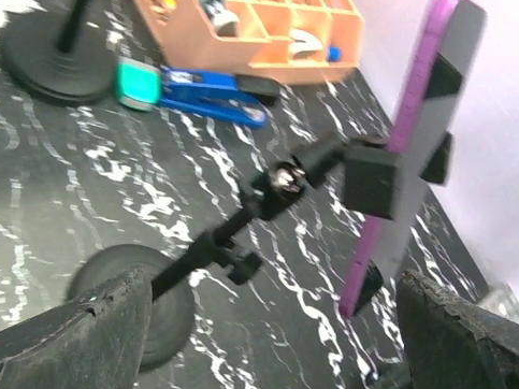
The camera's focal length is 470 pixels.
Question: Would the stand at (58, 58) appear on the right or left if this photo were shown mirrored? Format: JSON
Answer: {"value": "right"}

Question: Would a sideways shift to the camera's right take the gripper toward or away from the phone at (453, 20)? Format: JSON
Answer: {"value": "toward"}

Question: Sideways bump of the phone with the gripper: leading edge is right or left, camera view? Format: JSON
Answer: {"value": "right"}

